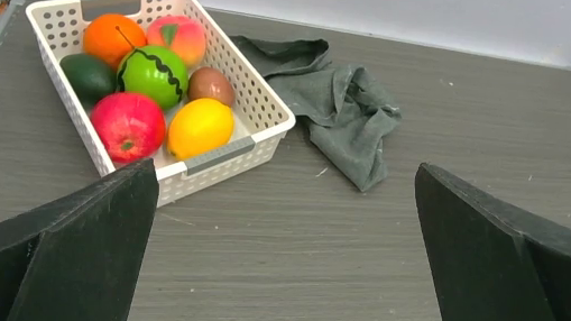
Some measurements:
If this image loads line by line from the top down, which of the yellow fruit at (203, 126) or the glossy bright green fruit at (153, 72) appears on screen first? The glossy bright green fruit
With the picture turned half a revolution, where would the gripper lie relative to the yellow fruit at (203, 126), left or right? Left
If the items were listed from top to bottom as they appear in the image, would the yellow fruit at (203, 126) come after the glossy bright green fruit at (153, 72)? Yes
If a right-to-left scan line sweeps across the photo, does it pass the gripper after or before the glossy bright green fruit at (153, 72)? Before
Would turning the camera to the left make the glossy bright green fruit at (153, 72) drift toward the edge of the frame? No
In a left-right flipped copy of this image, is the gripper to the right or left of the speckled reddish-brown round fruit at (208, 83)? Left
